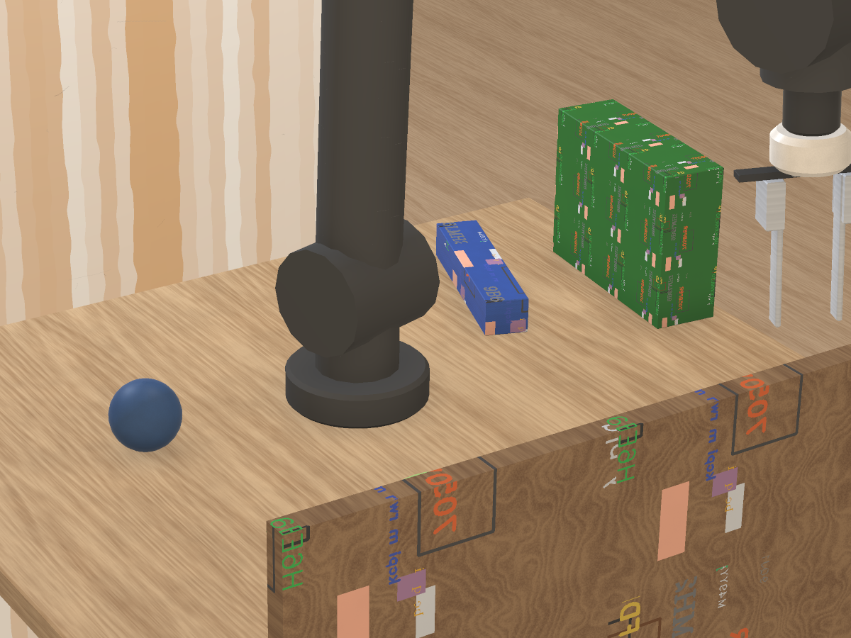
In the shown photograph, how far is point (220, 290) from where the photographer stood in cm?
255.5

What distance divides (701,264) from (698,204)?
0.068m

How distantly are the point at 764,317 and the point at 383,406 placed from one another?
200.7cm

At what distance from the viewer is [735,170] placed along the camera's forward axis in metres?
1.904

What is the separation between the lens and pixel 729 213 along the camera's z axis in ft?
15.068

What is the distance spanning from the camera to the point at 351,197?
221.1 cm

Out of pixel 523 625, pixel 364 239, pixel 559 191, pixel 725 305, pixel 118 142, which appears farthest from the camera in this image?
pixel 725 305

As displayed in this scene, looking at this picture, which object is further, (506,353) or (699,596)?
(506,353)

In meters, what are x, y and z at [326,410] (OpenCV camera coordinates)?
(-0.091, 0.084, 2.281)

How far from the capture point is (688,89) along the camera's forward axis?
17.016 ft

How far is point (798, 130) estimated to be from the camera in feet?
6.161

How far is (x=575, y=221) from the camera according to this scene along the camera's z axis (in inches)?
102.34

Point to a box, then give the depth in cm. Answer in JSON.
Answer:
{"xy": [482, 278], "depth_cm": 250.3}

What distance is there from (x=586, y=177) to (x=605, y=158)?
48 millimetres

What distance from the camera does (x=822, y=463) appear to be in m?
1.817

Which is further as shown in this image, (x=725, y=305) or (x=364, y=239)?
(x=725, y=305)

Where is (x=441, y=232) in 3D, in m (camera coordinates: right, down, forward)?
(0.017, -0.091, 2.611)

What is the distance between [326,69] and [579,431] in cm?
60.4
